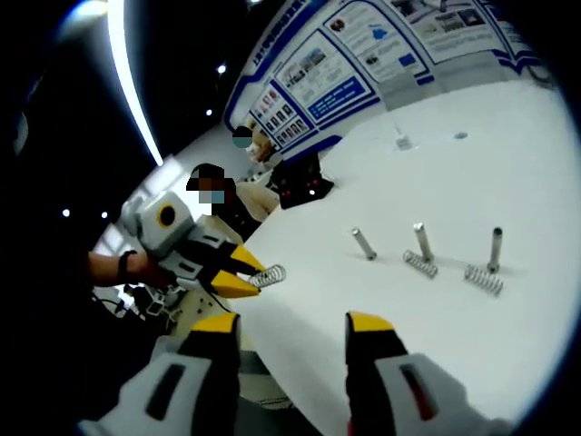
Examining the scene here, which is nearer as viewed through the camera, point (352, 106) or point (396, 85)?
point (396, 85)

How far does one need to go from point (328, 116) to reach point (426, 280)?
9.209 ft

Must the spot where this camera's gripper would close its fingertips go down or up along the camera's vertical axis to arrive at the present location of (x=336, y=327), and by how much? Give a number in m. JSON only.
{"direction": "down", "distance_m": 0.072}

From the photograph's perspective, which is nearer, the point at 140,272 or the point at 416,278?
the point at 416,278

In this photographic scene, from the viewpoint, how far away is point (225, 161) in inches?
168.74

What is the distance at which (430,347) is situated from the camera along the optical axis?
11.9 centimetres

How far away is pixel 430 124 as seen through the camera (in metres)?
0.42

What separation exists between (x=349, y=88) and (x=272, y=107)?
5.034 ft

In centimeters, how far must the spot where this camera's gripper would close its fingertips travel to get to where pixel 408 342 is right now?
12.8

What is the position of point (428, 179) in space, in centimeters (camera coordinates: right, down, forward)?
(25.8, -8.7, 29.0)

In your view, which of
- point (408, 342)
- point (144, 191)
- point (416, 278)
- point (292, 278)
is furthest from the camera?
point (144, 191)

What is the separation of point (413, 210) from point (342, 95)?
7.921ft

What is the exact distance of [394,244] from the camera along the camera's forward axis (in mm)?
254

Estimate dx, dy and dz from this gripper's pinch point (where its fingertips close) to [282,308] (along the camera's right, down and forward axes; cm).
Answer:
(-2.3, 8.6, 19.0)

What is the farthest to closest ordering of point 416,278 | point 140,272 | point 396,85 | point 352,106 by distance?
point 352,106
point 396,85
point 140,272
point 416,278

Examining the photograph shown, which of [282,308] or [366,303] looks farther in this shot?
[282,308]

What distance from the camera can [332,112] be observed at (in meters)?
2.31

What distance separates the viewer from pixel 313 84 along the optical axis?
2.07 meters

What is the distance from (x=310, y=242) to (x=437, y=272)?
11.11 inches

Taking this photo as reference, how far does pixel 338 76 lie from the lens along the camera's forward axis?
178.0 cm

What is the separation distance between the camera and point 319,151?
315.6 cm

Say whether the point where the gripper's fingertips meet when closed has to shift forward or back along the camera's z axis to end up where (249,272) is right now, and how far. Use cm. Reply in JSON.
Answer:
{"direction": "forward", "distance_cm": 7.3}

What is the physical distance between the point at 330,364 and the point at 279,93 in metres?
3.29

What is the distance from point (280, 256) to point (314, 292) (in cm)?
18.3

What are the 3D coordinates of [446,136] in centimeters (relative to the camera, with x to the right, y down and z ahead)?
(38.9, -22.5, 32.9)

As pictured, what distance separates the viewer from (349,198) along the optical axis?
0.45 metres

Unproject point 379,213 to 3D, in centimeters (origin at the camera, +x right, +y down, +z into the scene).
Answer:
(16.0, -2.2, 33.2)
